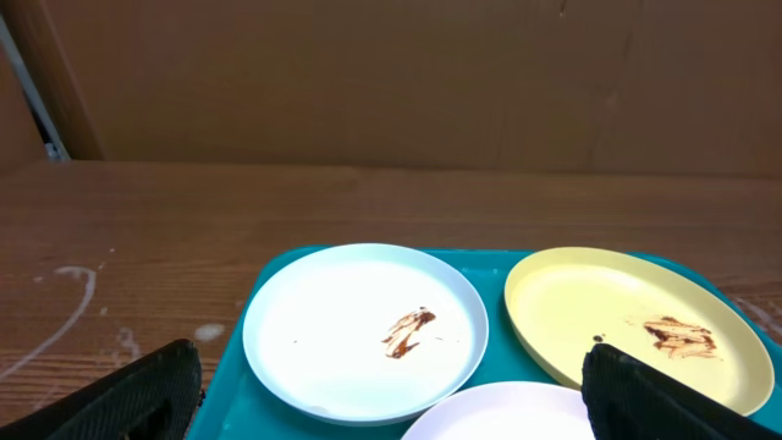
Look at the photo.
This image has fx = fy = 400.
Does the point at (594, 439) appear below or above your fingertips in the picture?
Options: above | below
below
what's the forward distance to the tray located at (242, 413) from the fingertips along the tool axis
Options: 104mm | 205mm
104mm
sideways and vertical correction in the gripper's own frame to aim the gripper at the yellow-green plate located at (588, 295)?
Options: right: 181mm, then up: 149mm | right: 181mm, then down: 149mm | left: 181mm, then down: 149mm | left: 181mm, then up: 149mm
right: 181mm, then down: 149mm
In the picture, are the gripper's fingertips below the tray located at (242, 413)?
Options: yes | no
no
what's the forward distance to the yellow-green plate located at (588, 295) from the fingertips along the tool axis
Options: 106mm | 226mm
226mm
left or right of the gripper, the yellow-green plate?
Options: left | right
right
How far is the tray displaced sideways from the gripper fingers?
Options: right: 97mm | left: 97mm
left: 97mm
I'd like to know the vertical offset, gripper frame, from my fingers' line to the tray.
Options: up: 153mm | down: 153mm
down: 153mm
